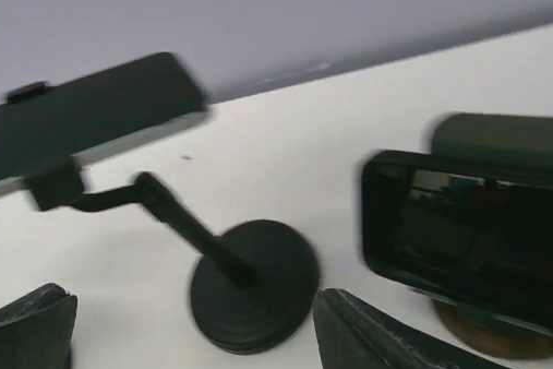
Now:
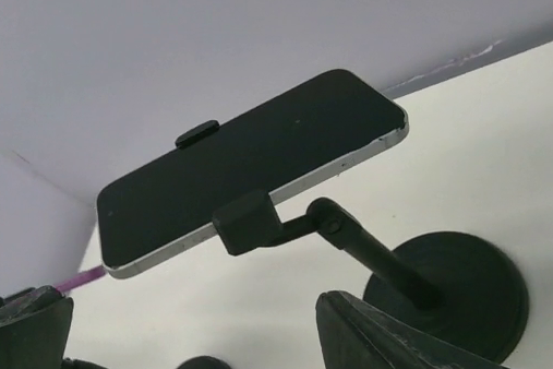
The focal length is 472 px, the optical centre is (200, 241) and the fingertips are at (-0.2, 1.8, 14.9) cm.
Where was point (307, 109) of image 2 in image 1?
[127, 82]
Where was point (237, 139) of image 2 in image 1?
[60, 102]
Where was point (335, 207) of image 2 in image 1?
[156, 182]
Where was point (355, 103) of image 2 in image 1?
[167, 82]
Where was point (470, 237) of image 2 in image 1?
[285, 227]
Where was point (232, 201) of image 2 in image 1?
[42, 158]
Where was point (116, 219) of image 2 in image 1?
out of view
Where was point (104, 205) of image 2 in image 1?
out of view
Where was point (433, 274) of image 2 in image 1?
[250, 256]
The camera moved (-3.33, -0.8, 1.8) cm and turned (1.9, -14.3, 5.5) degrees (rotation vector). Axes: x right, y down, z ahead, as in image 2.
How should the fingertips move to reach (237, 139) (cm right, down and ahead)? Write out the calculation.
In image 1: (60, 102)
Lens distortion: small
With the camera's turn undone = (60, 102) rotated by (-1.9, 14.3, -5.5) degrees = (171, 132)
Shift in x = 171 - 237 = -66 px
Pixels from centre = 171 - 200 = -29 px
Depth = (focal length · move right - pixels from centre · move ahead) / shift = (472 · (-3.33) - (-29) · 1.8) / (-66) = (-1571.76 - (-52.2)) / (-66) = -1519.56 / (-66) = 23.0 cm
Right of the camera = (x - centre x) · depth / focal length = (237 - 200) · 23.0 / 472 = 1.8 cm
Down from the camera = (y - centre y) · depth / focal length = (139 - 241) · 23.0 / 472 = -5.0 cm
Offset = (right, down, depth) - fingertips = (1.8, -5.0, 23.0) - (-0.2, 1.8, 14.9) = (2.0, -6.8, 8.1) cm
If I closed now, would that point be between the fingertips? no
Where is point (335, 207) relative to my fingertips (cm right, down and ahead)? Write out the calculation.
In image 1: (156, 182)
Lens distortion: small
With the camera's turn undone = (156, 182) rotated by (-1.9, 14.3, -5.5) degrees = (270, 196)
Shift in x = 270 - 335 = -65 px
Pixels from centre = 270 - 200 = 70 px
Depth = (focal length · move right - pixels from centre · move ahead) / shift = (472 · (-3.33) - 70 · 1.8) / (-65) = (-1571.76 - 126) / (-65) = -1697.76 / (-65) = 26.1 cm
Right of the camera = (x - centre x) · depth / focal length = (335 - 200) · 26.1 / 472 = 7.5 cm
Down from the camera = (y - centre y) · depth / focal length = (207 - 241) · 26.1 / 472 = -1.9 cm
Offset = (right, down, depth) - fingertips = (7.5, -1.9, 26.1) - (-0.2, 1.8, 14.9) = (7.7, -3.7, 11.2) cm
If I closed now, would that point be between the fingertips? no
